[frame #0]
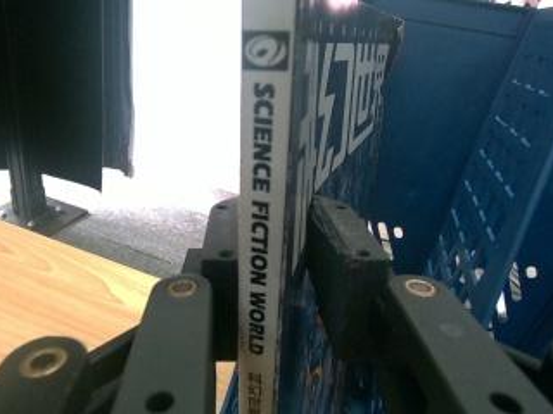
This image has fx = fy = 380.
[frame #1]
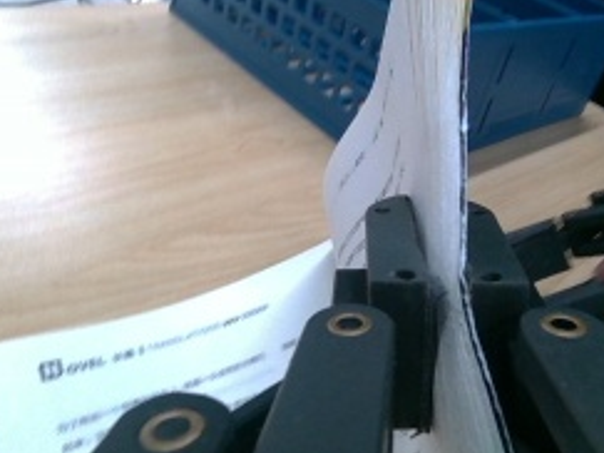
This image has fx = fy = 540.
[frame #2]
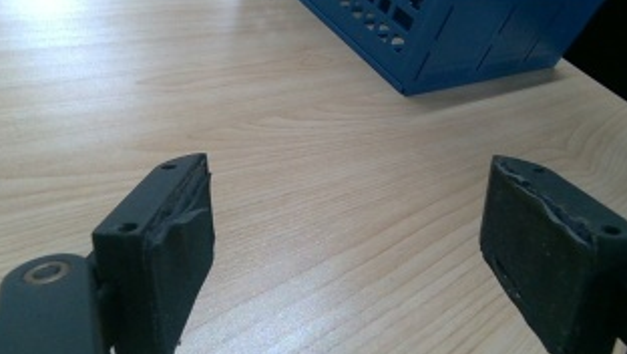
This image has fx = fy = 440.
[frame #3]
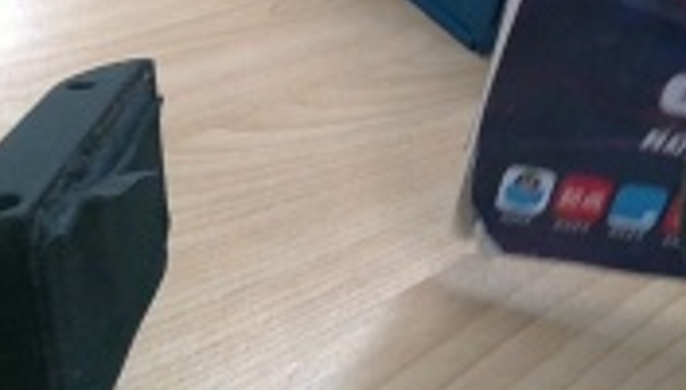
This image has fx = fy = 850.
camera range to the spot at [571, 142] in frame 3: 21.5 cm
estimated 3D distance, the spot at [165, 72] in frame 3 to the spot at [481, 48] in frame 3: 12.6 cm
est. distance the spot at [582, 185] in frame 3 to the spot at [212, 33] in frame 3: 15.9 cm
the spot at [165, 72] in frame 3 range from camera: 29.7 cm
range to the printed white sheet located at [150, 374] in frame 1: 19.5 cm
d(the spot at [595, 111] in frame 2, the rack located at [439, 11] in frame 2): 23.6 cm
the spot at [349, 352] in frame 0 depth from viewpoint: 7.7 cm
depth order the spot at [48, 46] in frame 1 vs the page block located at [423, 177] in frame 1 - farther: The spot at [48, 46] in frame 1
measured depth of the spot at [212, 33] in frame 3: 31.8 cm
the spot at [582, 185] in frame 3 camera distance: 22.1 cm
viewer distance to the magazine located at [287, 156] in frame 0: 6.0 cm
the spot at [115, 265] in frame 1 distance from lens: 23.5 cm
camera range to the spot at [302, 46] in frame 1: 34.4 cm
